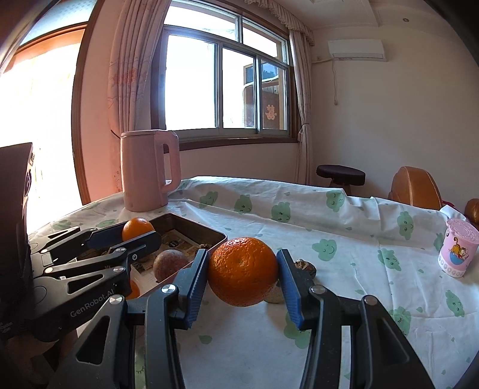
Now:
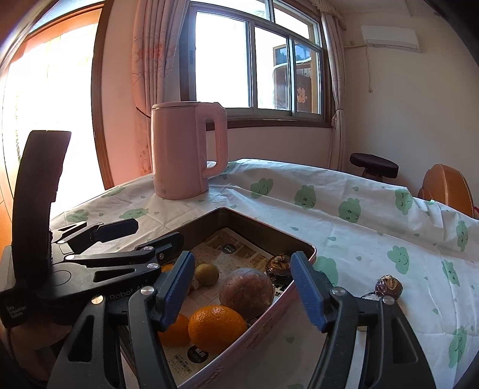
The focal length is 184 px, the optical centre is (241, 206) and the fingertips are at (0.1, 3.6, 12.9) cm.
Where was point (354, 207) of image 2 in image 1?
[284, 209]
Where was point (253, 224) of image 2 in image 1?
[193, 225]
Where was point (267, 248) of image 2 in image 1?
[200, 242]
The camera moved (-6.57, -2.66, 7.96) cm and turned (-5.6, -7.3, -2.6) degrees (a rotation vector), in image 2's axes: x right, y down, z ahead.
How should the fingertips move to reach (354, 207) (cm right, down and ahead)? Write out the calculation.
Same point in image 1: (284, 209)
Lens distortion: too large to triangulate
Estimated depth ≈ 29.3 cm
Right of the camera ≈ 20.7 cm
Down from the camera ≈ 0.2 cm
Offset = (right, down, depth) − fingertips = (20.7, 0.2, 29.3) − (0.1, 3.6, 12.9) = (20.6, -3.4, 16.4) cm
Between the fingers? no
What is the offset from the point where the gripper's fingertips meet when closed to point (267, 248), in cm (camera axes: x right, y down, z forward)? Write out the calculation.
Same point in image 1: (200, 242)
Lens distortion: small
Without the rotation = (200, 242) rotated by (5.6, 7.3, 2.6) degrees = (223, 222)
Shift in x = 223 − 267 = -44 px
Pixels from centre = 223 − 241 = -18 px
Depth = (focal length × move right − pixels from centre × move ahead) ÷ shift = (184 × (-6.57) − (-18) × 7.96) ÷ (-44) = (-1208.88 − (-143.28)) ÷ (-44) = -1065.6 ÷ (-44) = 24.2 cm
Right of the camera ≈ 3.5 cm
Down from the camera ≈ 5.7 cm
Offset = (right, down, depth) − fingertips = (3.5, 5.7, 24.2) − (0.1, 3.6, 12.9) = (3.4, 2.1, 11.3) cm
Between the fingers? no
